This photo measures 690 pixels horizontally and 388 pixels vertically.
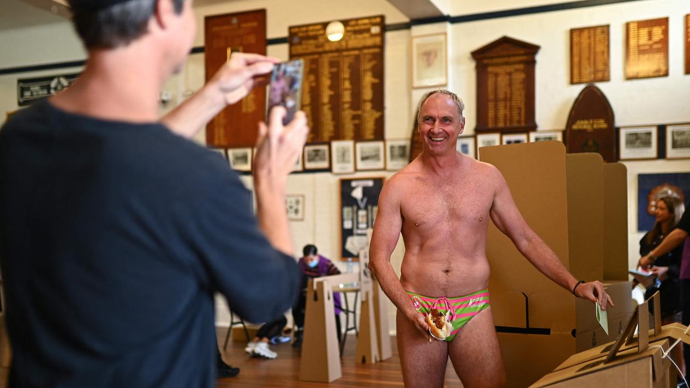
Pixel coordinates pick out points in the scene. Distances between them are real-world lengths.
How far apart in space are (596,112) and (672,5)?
139 centimetres

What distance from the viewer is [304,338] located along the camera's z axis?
244 inches

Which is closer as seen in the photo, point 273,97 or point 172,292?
point 172,292

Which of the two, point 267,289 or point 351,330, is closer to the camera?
point 267,289

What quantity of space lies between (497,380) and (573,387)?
0.68 meters

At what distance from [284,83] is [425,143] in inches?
76.6

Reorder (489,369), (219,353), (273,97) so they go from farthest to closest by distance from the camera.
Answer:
(219,353) > (489,369) > (273,97)

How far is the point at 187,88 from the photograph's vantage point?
381 inches

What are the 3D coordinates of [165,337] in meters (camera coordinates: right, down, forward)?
(-0.27, 0.22, 1.00)

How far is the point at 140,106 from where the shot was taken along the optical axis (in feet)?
3.30

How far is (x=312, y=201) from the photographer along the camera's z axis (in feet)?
29.6

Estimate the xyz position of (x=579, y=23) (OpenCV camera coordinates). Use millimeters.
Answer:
(2695, -1963, 7593)

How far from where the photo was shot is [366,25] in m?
8.61

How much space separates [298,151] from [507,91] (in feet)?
23.3

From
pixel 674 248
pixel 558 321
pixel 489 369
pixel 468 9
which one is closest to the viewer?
pixel 489 369

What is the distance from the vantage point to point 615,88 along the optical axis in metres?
7.43

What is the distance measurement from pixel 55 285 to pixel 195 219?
23 cm

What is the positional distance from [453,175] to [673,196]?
347 centimetres

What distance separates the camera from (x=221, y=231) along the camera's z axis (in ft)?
3.12

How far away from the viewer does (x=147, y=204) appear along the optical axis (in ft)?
3.03

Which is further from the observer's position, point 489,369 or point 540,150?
point 540,150

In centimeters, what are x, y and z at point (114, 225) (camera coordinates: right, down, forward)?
(-32, 4, 93)

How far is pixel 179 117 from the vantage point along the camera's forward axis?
1.33 metres
